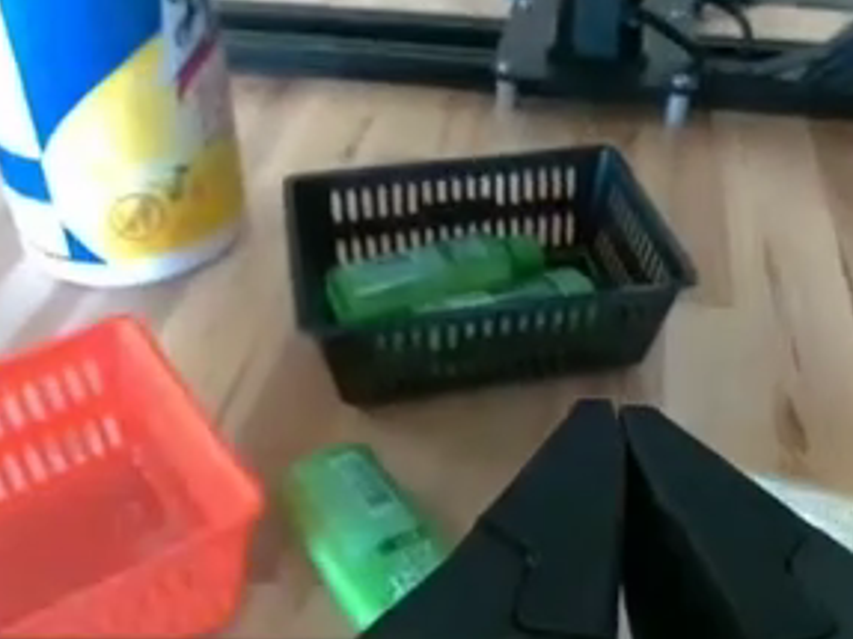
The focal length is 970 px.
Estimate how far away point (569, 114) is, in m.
0.61
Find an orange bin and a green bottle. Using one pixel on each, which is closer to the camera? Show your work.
Orange bin: pixel (28, 509), depth ≈ 34.9 cm
Green bottle: pixel (378, 551), depth ≈ 31.1 cm
Depths: 31.1 < 34.9
Closer to the camera: green bottle
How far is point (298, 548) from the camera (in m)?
0.34
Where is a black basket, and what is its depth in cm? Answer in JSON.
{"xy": [563, 197], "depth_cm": 47.0}
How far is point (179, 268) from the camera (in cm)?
45.8
